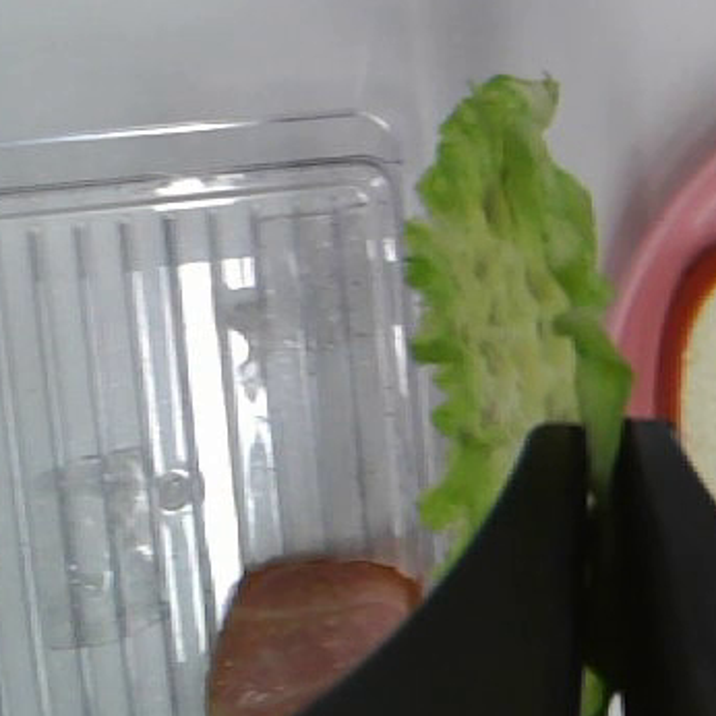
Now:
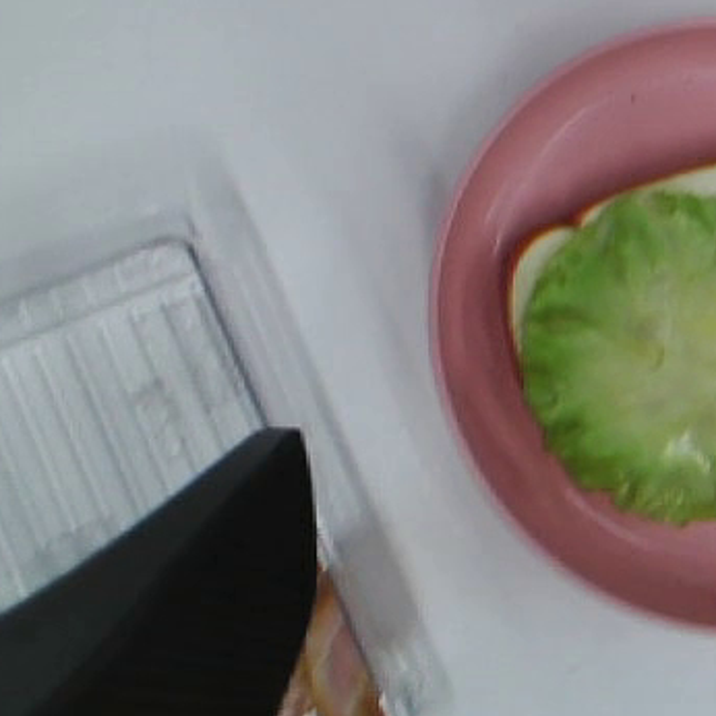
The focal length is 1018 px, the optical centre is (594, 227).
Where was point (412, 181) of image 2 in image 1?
[608, 149]
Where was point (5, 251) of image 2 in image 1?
[110, 90]
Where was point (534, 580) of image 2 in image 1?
hidden
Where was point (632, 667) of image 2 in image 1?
out of view
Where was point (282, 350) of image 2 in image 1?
[411, 303]
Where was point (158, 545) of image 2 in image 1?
on the gripper
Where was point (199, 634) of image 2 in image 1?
on the gripper
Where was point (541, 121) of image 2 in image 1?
out of view
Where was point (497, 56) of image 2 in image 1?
out of view
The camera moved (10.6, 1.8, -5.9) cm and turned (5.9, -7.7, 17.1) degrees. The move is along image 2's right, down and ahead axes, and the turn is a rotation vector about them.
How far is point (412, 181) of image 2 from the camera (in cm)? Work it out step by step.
Match in image 1: (608, 149)
Lens distortion: small
With the camera's turn undone = (608, 149) rotated by (-5.9, 7.7, -17.1) degrees = (736, 231)
Shift in x = 736 − 412 = 324 px
Pixels from centre = 736 − 594 = 142 px
Depth = (focal length × move right − pixels from centre × move ahead) ÷ shift = (1018 × 10.6 − 142 × (-5.9)) ÷ 324 = (10790.8 − (-837.8)) ÷ 324 = 11628.6 ÷ 324 = 35.9 cm
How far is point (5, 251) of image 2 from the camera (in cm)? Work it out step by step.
Match in image 1: (110, 90)
Lens distortion: too large to triangulate
Estimated depth ≈ 34.5 cm
